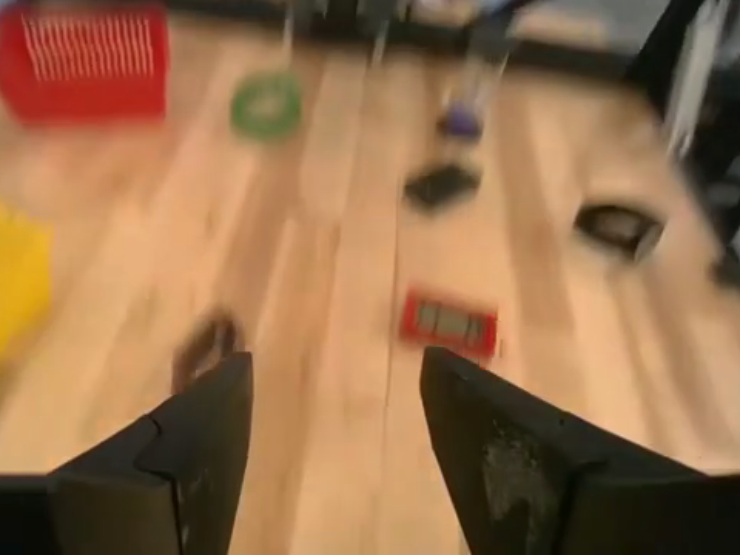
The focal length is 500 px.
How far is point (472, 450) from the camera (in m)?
0.082
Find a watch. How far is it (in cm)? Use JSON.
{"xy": [205, 347], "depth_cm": 32.3}
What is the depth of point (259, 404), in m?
0.302
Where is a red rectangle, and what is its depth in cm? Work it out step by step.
Pixel: (449, 321)
Edges: (403, 312), (495, 337)
Span in the image = √((495 - 403)² + (337 - 312)²) = 95 px
Real span ≈ 6.3 cm
Depth = focal length · real span / span in the image = 500 · 6.3 / 95 = 33.2 cm
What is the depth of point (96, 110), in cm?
45.4
